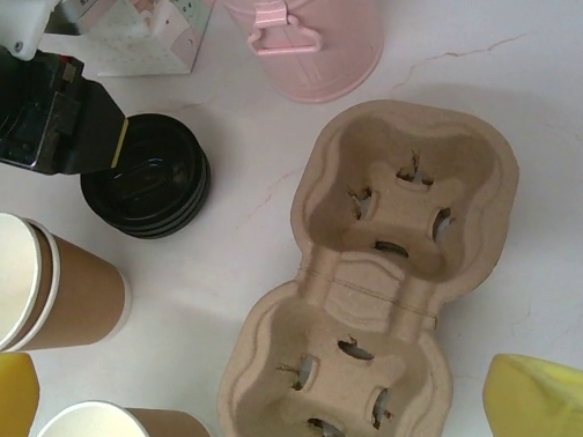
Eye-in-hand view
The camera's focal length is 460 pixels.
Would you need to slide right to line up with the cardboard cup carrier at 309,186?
Yes
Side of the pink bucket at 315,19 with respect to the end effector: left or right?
Right
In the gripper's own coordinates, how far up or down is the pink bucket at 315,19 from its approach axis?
Up: 0.056 m
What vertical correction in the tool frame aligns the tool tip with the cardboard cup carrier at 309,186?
Down: 0.029 m
